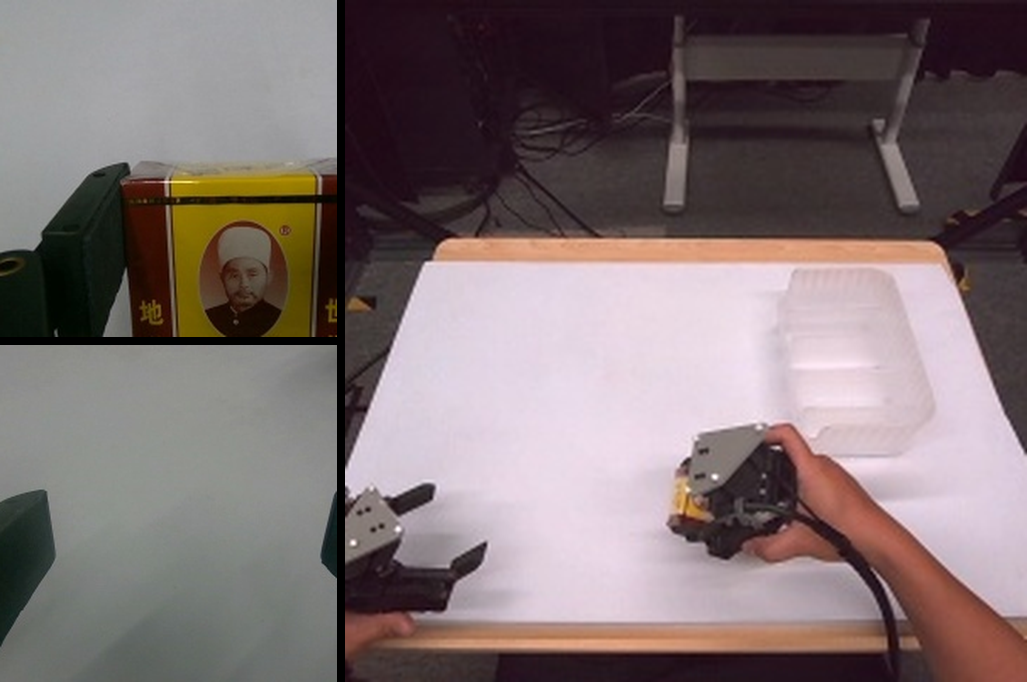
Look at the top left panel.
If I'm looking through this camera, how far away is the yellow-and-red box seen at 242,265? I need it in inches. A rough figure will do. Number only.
3
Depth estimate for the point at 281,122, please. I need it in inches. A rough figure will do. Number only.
8
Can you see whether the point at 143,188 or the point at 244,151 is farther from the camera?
point at 244,151
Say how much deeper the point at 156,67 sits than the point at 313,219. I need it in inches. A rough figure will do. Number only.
5
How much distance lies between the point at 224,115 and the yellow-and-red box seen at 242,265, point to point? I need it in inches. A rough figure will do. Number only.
5
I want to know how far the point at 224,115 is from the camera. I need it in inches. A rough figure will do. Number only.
8
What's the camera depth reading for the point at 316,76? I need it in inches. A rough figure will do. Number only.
8
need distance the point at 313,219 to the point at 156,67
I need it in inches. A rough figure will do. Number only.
6
